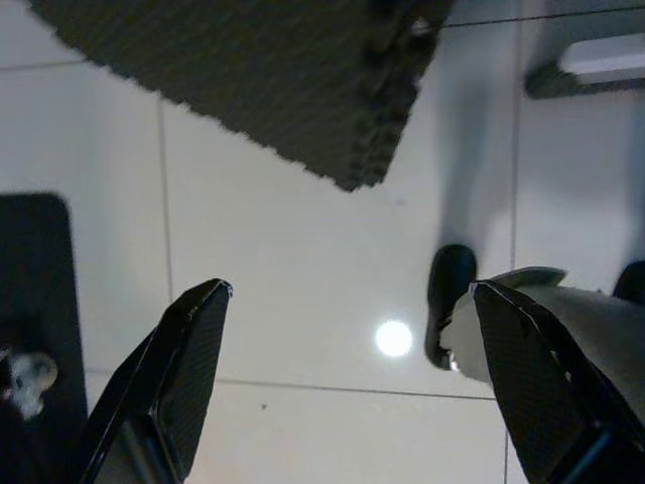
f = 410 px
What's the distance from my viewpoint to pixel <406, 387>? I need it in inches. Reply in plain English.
From the lens, pixel <406, 387> is about 25.7 inches away.
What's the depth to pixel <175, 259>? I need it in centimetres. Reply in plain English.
The distance from the camera to pixel <175, 259> is 68.9 centimetres.
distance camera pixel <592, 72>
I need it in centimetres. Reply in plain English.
The camera is separated from pixel <592, 72> by 50.1 centimetres.
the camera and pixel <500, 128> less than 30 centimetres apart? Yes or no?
No
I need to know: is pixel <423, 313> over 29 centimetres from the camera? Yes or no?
Yes
